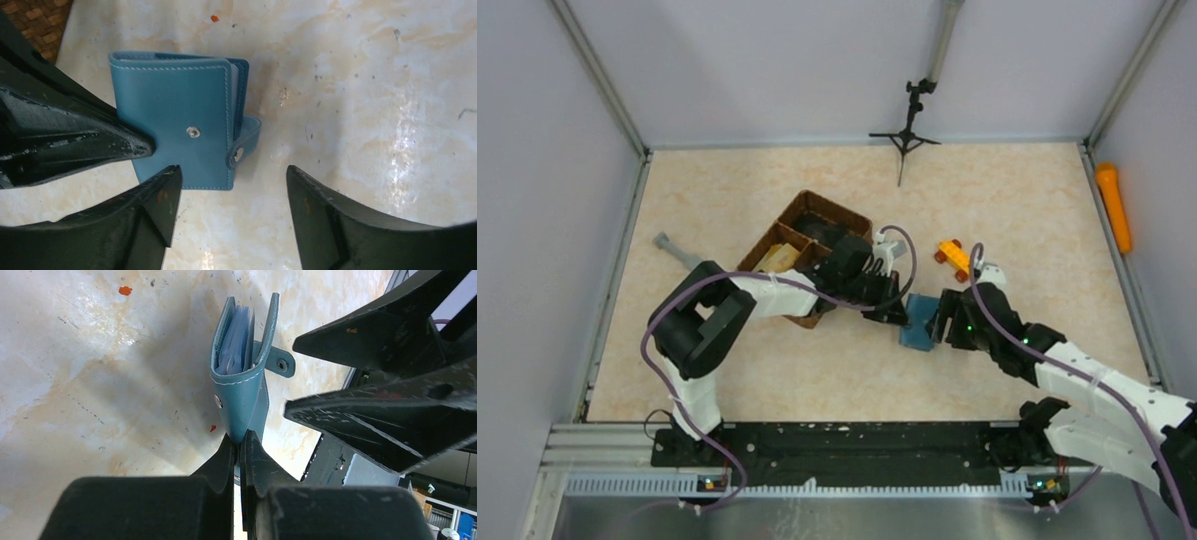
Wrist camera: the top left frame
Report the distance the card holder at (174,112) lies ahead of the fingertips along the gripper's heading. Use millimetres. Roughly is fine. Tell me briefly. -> That'd be 25 mm.
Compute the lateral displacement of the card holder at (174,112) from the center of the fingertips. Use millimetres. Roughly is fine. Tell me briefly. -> For the card holder at (174,112): 34 mm left.
